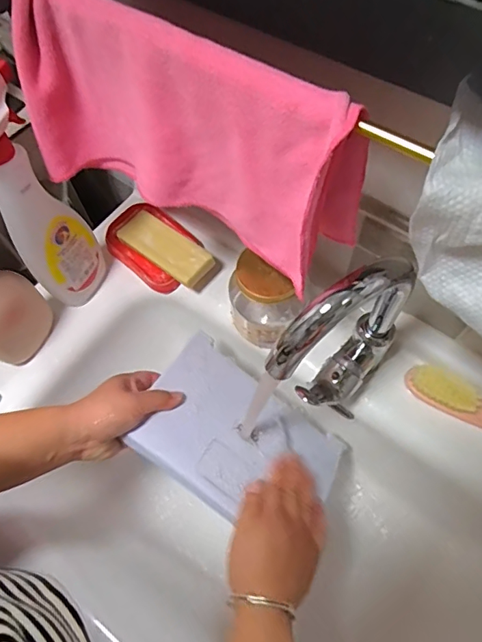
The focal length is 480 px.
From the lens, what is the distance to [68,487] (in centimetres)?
59.7

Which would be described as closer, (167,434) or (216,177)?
(216,177)

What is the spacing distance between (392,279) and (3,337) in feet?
1.357

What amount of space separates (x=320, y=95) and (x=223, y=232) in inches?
15.72

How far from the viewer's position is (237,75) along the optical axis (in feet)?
0.982

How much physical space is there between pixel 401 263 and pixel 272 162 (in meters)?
0.125

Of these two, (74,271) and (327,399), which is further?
(74,271)

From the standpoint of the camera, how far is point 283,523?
451mm

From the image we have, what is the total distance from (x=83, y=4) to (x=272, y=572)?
0.485 m

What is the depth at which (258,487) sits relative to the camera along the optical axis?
0.487m

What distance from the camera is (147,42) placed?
0.327 m

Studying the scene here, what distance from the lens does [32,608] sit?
15.18 inches

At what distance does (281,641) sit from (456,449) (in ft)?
0.975

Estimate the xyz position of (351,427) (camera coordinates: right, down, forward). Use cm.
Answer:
(14.1, 13.5, 61.5)

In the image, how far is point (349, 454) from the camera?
0.642 m

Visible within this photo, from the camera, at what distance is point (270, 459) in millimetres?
515

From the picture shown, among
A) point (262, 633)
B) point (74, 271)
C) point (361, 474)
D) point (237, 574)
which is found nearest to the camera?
point (262, 633)

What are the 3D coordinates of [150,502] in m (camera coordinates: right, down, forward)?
(-0.116, 0.233, 0.624)

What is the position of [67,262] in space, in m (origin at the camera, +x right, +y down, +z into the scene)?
(-0.202, -0.069, 0.551)

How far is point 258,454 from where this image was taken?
51.2 cm

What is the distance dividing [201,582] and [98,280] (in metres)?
0.388

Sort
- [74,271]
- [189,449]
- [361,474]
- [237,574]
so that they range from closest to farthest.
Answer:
1. [237,574]
2. [189,449]
3. [74,271]
4. [361,474]
